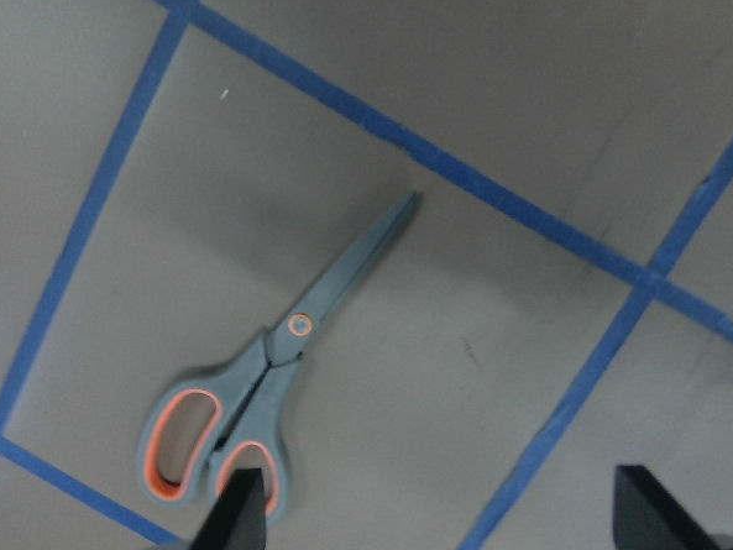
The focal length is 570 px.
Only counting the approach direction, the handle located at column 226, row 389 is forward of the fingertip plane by 11.6 centimeters.
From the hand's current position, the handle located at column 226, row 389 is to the left.
